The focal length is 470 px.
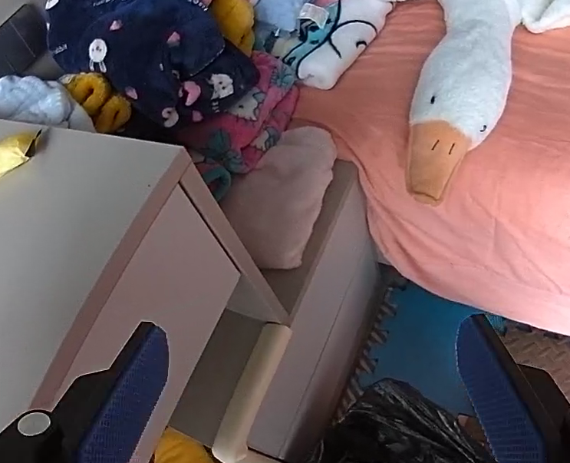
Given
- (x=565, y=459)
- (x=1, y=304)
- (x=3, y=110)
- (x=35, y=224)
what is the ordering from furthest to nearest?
(x=3, y=110) > (x=35, y=224) > (x=1, y=304) > (x=565, y=459)

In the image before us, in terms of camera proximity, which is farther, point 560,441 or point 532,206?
point 532,206

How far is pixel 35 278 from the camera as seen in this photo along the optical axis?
317 mm

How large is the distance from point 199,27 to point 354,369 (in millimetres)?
734

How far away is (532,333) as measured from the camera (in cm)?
88.1

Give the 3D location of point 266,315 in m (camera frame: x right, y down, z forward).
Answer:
(-0.023, 0.105, 0.581)

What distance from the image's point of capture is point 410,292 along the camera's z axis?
1.024m

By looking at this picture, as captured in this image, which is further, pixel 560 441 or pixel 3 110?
pixel 3 110

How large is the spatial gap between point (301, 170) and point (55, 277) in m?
0.422

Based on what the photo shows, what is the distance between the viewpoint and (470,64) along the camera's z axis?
1.910 ft

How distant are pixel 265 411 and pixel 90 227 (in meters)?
0.372

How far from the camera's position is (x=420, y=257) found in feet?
2.671

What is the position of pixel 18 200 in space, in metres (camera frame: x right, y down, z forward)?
(-0.240, -0.025, 0.375)

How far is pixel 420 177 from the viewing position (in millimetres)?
603

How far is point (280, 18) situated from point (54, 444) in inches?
29.45

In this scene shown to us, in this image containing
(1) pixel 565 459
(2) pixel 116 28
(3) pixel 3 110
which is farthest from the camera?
(3) pixel 3 110

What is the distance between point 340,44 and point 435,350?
63.9 cm

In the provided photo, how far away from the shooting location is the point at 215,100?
0.595 m

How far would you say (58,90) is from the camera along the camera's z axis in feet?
1.694

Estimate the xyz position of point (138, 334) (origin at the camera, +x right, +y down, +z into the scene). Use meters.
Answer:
(-0.035, 0.025, 0.107)

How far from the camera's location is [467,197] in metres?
0.655

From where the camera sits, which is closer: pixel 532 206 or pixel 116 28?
pixel 116 28

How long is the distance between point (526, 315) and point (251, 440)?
58.4 cm
